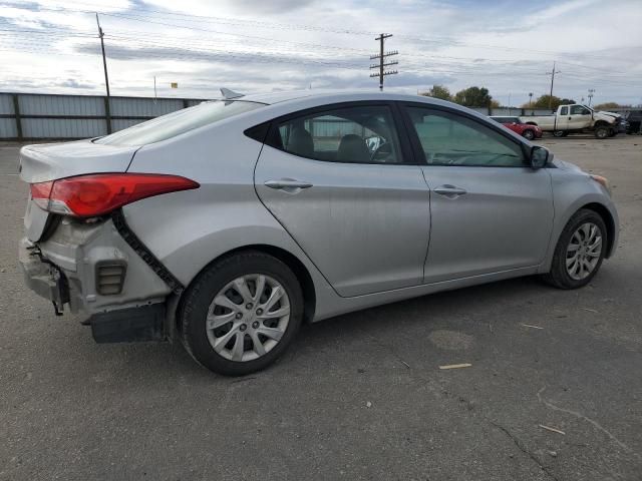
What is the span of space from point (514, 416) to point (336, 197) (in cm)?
152

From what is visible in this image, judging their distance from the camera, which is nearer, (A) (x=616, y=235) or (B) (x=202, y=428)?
(B) (x=202, y=428)

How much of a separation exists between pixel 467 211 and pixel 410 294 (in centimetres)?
70

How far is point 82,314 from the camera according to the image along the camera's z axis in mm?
2699

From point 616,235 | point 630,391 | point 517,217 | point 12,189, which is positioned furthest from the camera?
point 12,189

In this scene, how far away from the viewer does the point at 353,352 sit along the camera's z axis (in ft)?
11.2

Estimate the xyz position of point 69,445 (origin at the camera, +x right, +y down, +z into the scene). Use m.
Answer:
(-1.15, 0.94, 2.44)

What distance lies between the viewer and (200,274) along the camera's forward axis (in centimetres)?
283

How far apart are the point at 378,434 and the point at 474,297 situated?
2182 mm

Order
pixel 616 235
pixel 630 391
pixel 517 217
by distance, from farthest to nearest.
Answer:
pixel 616 235, pixel 517 217, pixel 630 391

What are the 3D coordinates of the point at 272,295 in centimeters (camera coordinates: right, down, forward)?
(-28, 31, 305)

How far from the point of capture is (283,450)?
243 cm

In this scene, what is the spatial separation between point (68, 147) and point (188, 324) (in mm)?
1328

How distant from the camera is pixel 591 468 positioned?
7.55ft

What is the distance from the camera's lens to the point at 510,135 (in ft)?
13.4

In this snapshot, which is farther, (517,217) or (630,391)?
(517,217)

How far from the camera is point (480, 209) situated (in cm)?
380

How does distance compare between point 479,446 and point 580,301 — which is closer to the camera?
point 479,446

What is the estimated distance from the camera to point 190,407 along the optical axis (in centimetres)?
277

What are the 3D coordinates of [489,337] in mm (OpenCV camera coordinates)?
(1144, 659, 3635)

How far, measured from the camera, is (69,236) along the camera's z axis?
106 inches

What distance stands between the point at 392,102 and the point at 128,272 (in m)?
2.03

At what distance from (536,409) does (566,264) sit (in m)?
2.08
